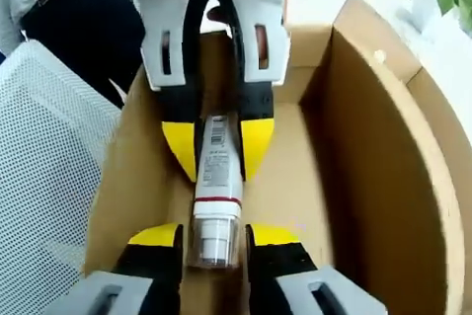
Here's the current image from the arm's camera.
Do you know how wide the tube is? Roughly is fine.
0.03 meters.
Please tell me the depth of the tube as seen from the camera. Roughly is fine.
0.13 meters.
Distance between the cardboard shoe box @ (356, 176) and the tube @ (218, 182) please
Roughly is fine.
0.10 meters.
